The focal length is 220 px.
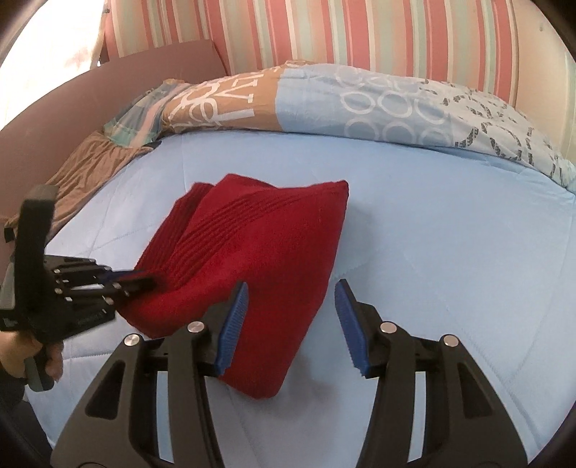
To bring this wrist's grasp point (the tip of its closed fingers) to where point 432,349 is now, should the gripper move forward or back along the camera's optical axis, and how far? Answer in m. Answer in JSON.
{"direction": "back", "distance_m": 0.064}

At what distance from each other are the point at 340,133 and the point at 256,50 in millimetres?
1318

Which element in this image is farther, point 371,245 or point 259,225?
point 371,245

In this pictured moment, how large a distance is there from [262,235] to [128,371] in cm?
18.1

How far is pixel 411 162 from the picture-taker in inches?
17.10

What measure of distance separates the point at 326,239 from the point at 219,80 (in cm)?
81.6

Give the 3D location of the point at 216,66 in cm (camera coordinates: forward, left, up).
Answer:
(131.9, 55.9, 127.1)

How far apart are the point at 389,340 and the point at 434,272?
0.736 ft

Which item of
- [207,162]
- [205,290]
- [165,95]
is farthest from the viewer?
[165,95]

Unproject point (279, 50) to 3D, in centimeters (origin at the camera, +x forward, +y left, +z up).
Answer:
(120.1, 6.1, 127.3)

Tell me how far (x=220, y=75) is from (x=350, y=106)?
142.3 centimetres

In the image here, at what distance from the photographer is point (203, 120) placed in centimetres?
70.9

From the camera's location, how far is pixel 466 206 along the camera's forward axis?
31.2cm

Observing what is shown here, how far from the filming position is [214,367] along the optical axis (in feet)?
0.21

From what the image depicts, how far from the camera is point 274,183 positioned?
421mm

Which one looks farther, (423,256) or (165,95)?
(165,95)

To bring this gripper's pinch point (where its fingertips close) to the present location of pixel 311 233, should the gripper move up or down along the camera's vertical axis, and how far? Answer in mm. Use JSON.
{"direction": "up", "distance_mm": 33}

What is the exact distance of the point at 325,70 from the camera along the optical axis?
591mm

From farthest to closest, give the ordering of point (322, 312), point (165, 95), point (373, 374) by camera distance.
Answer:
point (165, 95) → point (322, 312) → point (373, 374)

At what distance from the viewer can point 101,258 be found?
32.0cm

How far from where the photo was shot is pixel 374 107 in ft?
1.60

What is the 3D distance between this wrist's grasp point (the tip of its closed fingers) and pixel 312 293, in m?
0.07

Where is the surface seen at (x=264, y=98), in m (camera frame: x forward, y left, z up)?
(0.587, 0.072, 0.400)

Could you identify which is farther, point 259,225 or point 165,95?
point 165,95

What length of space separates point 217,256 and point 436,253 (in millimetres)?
278

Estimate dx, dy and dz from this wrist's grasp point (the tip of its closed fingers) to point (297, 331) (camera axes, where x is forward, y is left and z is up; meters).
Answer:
(0.042, -0.007, -0.048)

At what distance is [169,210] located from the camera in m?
0.40
